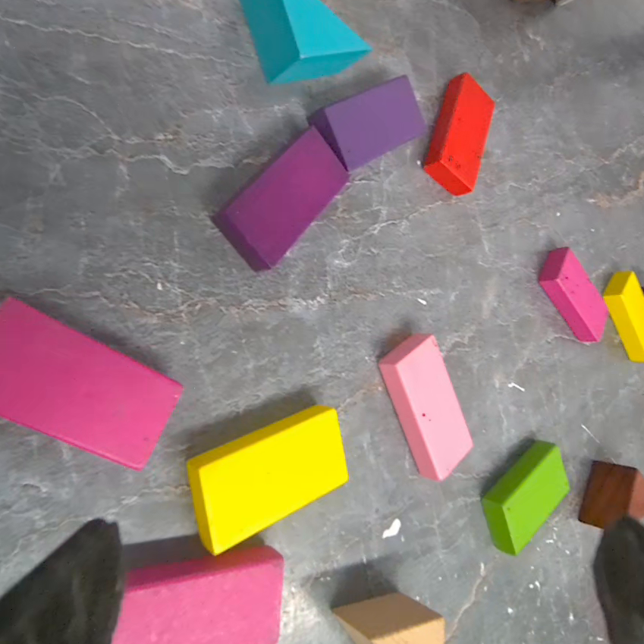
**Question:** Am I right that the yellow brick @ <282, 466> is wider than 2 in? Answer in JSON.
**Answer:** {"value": false}

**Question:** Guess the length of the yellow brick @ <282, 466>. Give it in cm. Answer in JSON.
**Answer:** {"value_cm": 6.1}

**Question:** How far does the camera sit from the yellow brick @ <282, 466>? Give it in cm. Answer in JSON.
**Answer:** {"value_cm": 19.7}

